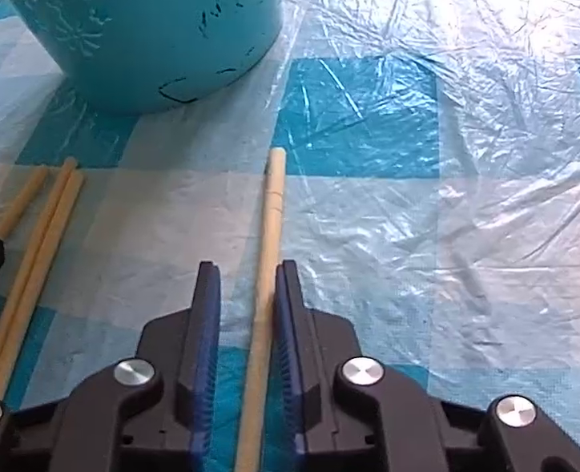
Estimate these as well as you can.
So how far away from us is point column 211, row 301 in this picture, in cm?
10.8 cm from the camera.
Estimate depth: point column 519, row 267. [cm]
Estimated at 12.1 cm.
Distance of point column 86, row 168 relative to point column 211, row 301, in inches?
Around 3.6 in.
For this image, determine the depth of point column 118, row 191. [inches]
Maybe 6.4 in.
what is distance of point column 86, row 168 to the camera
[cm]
The camera is 17.0 cm from point column 86, row 168.
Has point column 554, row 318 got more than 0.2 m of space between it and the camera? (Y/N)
N.
